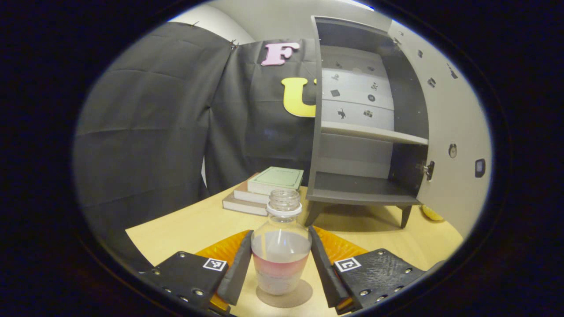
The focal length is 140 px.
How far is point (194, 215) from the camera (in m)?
0.388
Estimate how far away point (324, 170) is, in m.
0.619
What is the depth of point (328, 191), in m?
0.390
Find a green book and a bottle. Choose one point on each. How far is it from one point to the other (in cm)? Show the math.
Green book: pixel (276, 177), depth ~ 55.4 cm
Bottle: pixel (280, 240), depth ~ 9.8 cm
Difference across the image ~ 1.7 cm
Depth difference = 55.4 - 9.8 = 45.6 cm
Total distance = sqrt(difference across the image**2 + depth difference**2) = sqrt(1.7**2 + 45.6**2) = 45.6 cm
